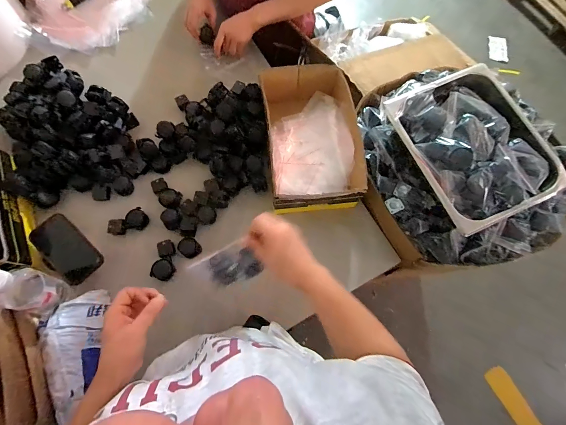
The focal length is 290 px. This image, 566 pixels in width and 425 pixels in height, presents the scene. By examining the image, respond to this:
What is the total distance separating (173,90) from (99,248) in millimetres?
463

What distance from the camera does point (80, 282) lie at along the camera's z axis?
0.62 metres

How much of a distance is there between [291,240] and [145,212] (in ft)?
1.47

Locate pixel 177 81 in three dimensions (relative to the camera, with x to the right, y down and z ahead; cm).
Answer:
(-29.6, -36.8, 81.8)

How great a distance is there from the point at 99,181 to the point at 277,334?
0.55 m

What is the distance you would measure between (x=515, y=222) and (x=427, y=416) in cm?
60.1

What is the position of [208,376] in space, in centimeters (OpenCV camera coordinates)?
(-8.5, 18.7, 33.2)

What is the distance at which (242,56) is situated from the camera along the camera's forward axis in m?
0.87

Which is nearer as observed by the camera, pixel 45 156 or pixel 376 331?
pixel 376 331

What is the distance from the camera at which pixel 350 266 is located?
2.252 ft

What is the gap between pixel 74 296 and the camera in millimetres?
605

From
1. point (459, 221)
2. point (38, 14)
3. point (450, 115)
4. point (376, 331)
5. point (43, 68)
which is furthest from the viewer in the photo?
point (38, 14)

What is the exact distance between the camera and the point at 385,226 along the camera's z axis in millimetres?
695

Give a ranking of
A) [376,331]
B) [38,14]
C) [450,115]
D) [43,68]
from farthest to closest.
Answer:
[38,14], [43,68], [450,115], [376,331]

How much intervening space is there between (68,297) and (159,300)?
0.31 metres

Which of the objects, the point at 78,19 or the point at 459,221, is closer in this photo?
the point at 459,221

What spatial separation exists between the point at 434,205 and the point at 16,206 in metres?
0.93

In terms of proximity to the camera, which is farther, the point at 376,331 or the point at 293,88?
the point at 293,88

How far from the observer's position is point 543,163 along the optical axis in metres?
0.58

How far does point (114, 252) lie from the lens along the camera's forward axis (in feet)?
2.16

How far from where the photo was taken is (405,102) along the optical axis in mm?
628

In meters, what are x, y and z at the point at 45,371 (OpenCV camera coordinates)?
(-0.419, 0.280, 0.513)

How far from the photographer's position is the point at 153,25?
0.91 m
